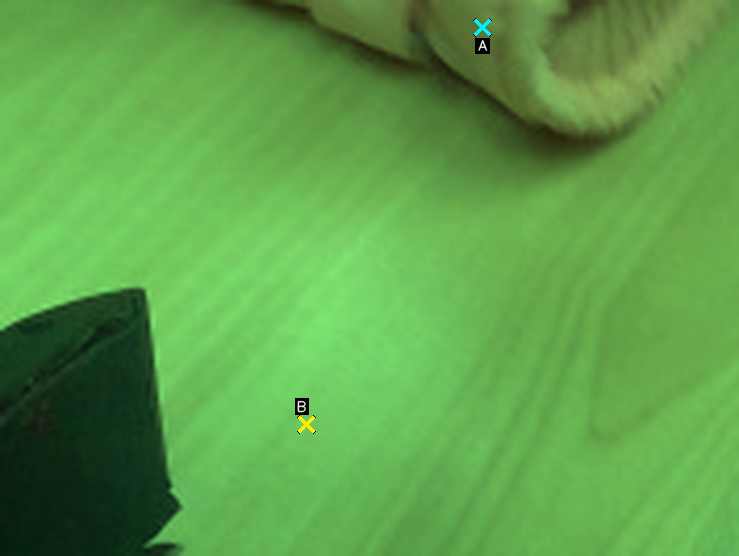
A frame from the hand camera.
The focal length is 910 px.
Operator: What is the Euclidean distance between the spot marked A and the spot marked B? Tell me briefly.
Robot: Straight line: 2.8 inches.
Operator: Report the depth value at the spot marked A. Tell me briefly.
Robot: Depth: 6.0 inches.
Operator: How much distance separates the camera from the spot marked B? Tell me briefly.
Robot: About 5.5 inches.
